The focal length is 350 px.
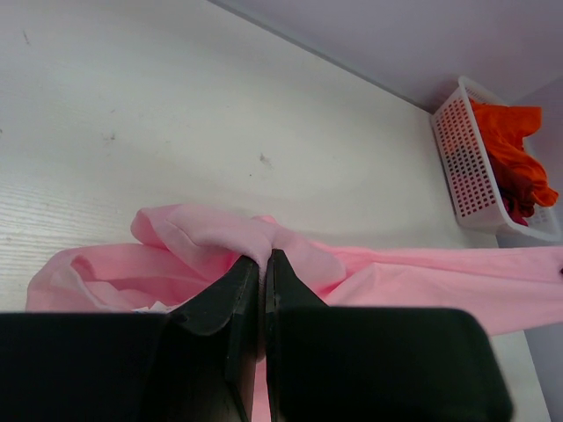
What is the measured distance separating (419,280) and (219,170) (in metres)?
0.270

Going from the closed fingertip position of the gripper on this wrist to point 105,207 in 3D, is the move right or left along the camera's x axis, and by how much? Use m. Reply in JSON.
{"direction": "left", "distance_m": 0.167}

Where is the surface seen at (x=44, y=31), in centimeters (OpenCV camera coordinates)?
(-25.3, -20.1, 36.9)

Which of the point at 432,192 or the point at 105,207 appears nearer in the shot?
the point at 105,207

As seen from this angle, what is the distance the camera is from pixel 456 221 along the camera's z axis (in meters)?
0.700

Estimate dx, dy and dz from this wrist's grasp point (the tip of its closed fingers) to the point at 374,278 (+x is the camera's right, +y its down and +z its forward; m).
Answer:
(0.108, 0.049, 0.214)

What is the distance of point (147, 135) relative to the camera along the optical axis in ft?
1.287

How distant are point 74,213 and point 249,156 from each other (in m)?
0.222

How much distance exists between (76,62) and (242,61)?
0.757 feet

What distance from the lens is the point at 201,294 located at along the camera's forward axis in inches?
3.62

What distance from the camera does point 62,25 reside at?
382 millimetres

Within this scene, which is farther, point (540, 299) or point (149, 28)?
point (149, 28)

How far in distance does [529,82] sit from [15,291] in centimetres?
100.7

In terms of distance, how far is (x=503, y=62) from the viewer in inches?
28.19

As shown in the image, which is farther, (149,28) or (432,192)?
(432,192)

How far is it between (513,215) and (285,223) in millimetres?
483

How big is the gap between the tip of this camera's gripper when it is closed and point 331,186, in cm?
39.6

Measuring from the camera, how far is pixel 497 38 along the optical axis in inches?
25.84

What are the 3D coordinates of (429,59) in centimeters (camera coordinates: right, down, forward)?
(31.1, -32.2, 69.8)

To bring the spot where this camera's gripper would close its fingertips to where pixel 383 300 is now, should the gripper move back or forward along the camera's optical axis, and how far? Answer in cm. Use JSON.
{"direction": "forward", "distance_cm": 21.6}

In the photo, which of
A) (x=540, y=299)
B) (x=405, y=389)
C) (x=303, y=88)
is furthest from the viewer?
(x=303, y=88)

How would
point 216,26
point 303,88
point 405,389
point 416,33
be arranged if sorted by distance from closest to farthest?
point 405,389, point 216,26, point 303,88, point 416,33

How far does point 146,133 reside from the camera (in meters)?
0.393

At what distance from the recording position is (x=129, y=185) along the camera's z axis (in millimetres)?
361

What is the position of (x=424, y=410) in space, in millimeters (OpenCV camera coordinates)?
(12, 16, 29)

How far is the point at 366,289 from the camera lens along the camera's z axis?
357 millimetres

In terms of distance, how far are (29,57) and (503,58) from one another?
82.4 centimetres
